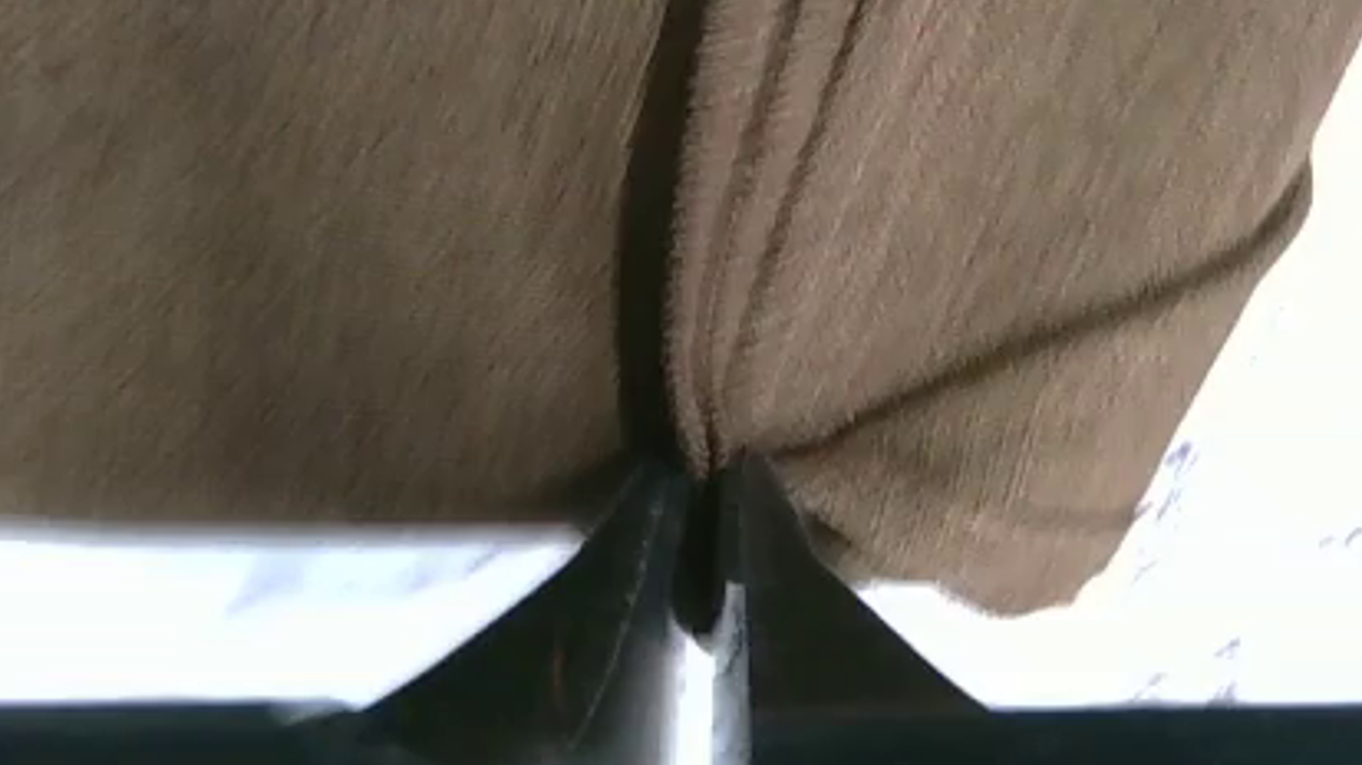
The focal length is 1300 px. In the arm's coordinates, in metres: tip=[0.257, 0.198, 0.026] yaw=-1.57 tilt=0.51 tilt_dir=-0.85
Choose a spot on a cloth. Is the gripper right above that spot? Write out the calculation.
Cloth: pixel (374, 21)
Where the gripper would land: (681, 437)
Error right in the picture ≈ -0.028 m
Error up in the picture ≈ 0.057 m
Picture right, in the arm's axes = (cos(yaw), sin(yaw)) = (cos(-1.57), sin(-1.57)) = (0.001, -1.000)
Picture up, in the arm's axes = (-sin(yaw), cos(yaw)) = (1.000, 0.001)
Move = error right × picture right + error up × picture up = -0.028 × (0.001, -1.000) + 0.057 × (1.000, 0.001) = (0.057, 0.028) m
Goal = tip + move = (0.257, 0.198) + (0.057, 0.028) = (0.314, 0.226) m
Distance to move = √(0.057² + 0.028²) = 0.064 m
Lined up (within 0.02 m)? 0.064 ≥ 0.02, so no
